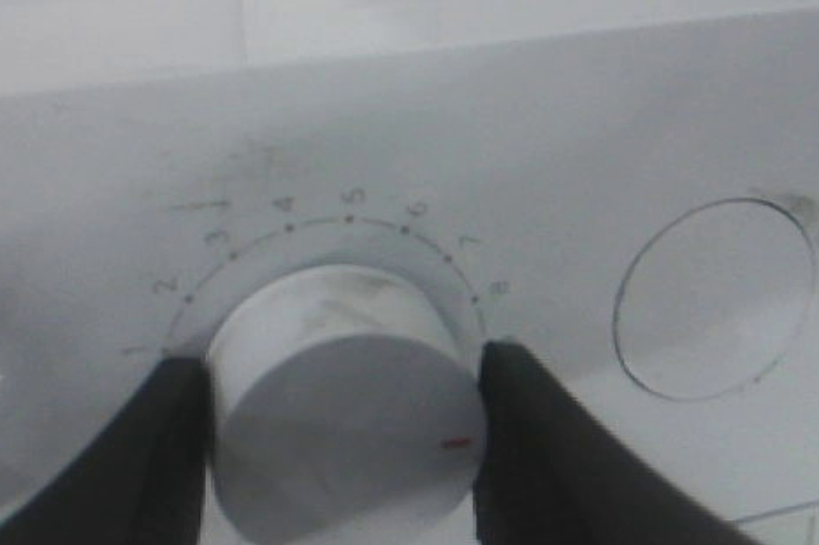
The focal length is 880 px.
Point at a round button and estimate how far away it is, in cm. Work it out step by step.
Location: (714, 299)
Edge pixels: (634, 379), (793, 220)
Apparent span = √((793 - 634)² + (379 - 220)²) = 225 px
Actual span ≈ 3.4 cm
Distance = focal length × actual span / apparent span = 880 × 3.4 / 225 = 13.3 cm
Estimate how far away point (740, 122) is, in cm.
12.6
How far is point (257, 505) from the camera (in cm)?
10.7
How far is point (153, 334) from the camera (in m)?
0.117
